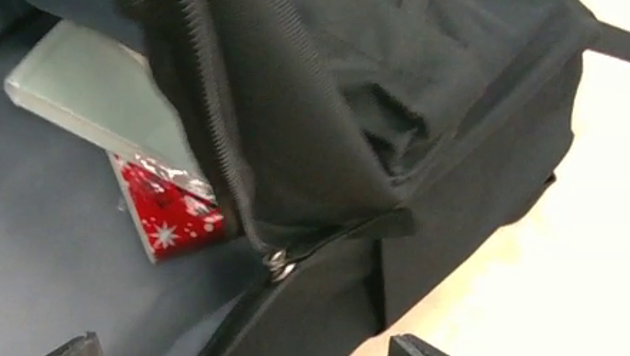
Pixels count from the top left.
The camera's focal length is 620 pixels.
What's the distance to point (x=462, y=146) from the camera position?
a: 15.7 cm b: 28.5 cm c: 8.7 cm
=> b
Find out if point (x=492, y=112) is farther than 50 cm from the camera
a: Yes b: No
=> b
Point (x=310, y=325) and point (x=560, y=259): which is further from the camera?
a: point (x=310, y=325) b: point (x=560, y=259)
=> b
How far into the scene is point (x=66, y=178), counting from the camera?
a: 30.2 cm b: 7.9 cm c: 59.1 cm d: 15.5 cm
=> a
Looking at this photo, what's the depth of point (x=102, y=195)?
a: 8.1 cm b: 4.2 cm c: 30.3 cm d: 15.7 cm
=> c
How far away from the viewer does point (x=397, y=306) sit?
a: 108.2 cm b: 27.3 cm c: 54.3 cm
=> b
